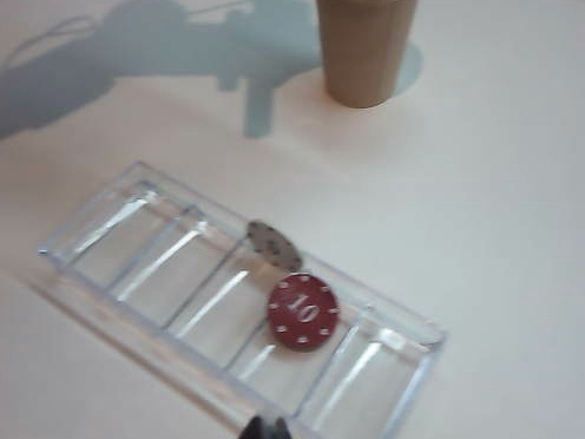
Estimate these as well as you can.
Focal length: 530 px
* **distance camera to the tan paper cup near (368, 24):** 33.0 cm
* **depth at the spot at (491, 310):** 28.8 cm
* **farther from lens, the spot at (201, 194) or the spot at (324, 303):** the spot at (201, 194)
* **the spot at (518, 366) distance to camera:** 27.0 cm
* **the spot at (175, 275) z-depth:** 31.0 cm
